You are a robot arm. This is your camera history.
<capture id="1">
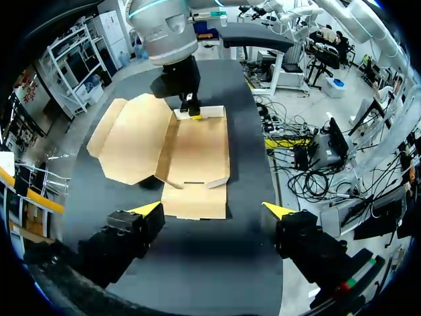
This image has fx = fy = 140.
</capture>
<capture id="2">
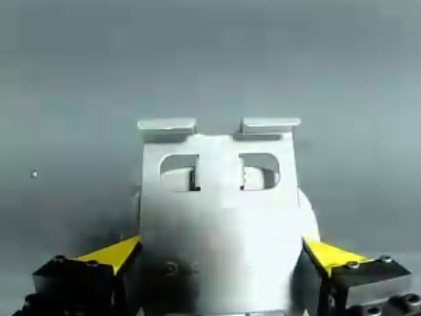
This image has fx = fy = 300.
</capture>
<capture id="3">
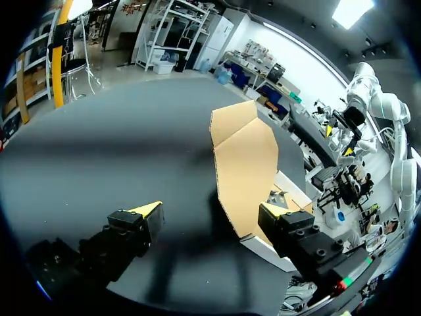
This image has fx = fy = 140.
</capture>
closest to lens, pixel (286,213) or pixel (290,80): Pixel (286,213).
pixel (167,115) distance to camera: 13.2in.
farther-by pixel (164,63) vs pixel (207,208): 86.8in.
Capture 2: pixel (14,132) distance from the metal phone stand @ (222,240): 8.1in.
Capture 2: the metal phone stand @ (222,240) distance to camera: 3.6in.
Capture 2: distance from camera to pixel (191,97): 8.7in.
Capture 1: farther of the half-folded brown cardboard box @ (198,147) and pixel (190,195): The half-folded brown cardboard box @ (198,147).
